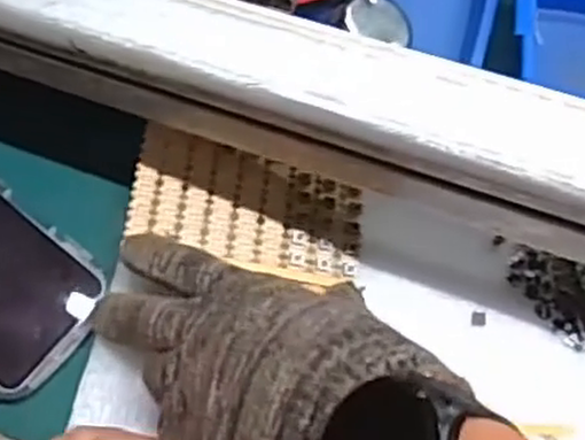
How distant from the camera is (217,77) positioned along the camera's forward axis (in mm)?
356

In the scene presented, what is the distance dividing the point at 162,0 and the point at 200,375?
0.546ft

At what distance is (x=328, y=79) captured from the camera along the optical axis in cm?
36.0

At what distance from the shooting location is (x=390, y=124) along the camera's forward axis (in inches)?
14.05

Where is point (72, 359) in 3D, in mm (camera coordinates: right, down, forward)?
(-110, 69, 413)

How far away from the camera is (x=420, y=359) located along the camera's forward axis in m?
0.313

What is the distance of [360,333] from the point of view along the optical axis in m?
0.325

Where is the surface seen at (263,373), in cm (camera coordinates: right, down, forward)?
(-1.2, 5.7, 32.2)

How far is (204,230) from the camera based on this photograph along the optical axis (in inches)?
16.86

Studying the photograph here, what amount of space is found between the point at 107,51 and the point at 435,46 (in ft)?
0.729

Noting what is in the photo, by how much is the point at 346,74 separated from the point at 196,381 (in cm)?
14.3

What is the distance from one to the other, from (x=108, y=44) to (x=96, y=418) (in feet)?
0.590

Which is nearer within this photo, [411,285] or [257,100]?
[257,100]

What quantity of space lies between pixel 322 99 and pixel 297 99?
0.035 feet

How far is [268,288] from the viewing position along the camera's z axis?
1.160 feet

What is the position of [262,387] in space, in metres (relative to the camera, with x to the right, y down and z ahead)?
(-0.012, 0.062, 0.320)

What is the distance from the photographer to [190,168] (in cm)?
43.6

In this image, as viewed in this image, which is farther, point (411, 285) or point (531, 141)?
point (411, 285)

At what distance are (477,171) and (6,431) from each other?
0.824 ft

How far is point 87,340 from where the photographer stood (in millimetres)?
416
